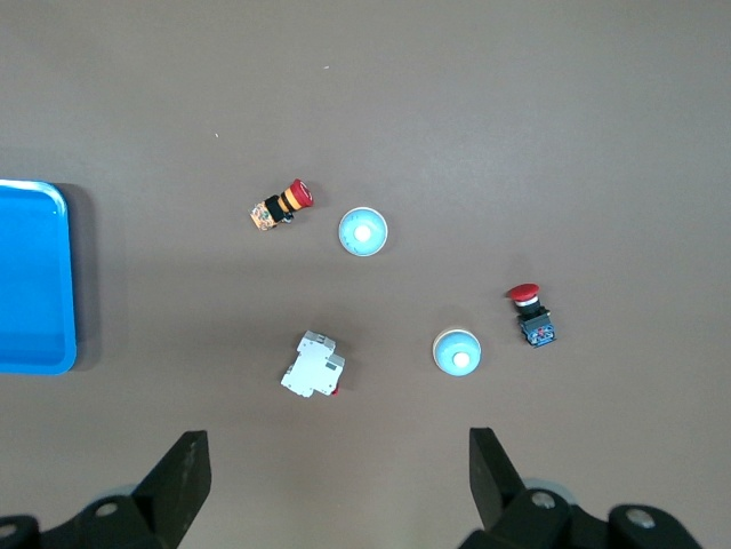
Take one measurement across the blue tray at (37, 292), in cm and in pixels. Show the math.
True size ≈ 26.0 cm
Edge pixels: (38, 182), (38, 373)
Apparent size = 373 - 182 = 191 px
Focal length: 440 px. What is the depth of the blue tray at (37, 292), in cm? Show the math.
Distance from the camera = focal length × true size / apparent size = 440 × 26.0 / 191 = 59.9 cm
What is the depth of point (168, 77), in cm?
56.7
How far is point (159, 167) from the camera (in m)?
0.585
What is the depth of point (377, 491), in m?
0.645
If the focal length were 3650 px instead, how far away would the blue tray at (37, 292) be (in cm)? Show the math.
Distance from the camera = focal length × true size / apparent size = 3650 × 26.0 / 191 = 496.9 cm
